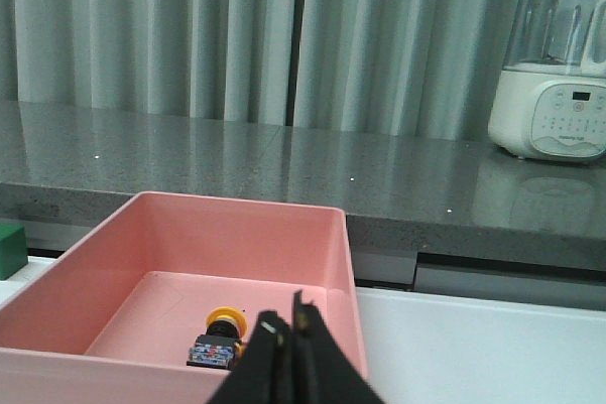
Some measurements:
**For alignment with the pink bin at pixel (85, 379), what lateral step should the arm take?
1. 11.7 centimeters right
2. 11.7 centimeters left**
2. 11.7 centimeters left

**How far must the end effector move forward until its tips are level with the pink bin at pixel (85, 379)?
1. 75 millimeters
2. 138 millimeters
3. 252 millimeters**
2. 138 millimeters

